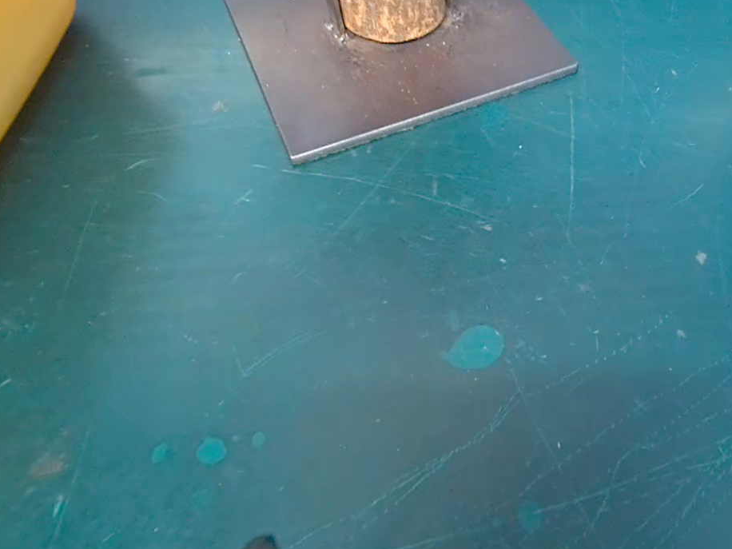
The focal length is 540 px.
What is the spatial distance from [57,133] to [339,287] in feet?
0.482

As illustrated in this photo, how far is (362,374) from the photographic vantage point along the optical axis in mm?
192

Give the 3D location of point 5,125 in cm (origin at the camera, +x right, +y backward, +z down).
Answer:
(-14.0, -27.0, -5.6)

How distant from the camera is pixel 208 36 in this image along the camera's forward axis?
309 mm

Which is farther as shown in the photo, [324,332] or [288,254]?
[288,254]

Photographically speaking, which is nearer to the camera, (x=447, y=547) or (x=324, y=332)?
(x=447, y=547)

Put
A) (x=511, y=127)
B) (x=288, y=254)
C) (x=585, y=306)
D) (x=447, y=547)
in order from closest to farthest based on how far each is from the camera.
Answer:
1. (x=447, y=547)
2. (x=585, y=306)
3. (x=288, y=254)
4. (x=511, y=127)

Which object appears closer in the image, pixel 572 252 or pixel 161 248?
pixel 572 252

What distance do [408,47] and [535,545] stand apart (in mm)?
228

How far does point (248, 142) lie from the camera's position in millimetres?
262

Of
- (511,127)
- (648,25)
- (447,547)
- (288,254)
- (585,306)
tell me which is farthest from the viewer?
(648,25)

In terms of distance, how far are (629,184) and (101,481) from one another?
0.711 feet

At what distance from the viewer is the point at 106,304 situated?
224 millimetres

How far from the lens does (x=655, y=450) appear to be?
0.521 ft

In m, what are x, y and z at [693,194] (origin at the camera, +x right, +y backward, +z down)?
(0.146, -0.213, -0.034)

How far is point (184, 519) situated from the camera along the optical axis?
0.176 metres

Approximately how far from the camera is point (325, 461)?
178 millimetres

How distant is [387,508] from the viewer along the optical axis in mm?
166

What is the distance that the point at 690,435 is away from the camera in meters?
0.159

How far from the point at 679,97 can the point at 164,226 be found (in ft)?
0.803

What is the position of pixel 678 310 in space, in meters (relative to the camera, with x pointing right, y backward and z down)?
(0.120, -0.184, 0.013)

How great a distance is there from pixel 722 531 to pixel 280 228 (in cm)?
19.0

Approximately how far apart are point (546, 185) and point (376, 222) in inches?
2.96
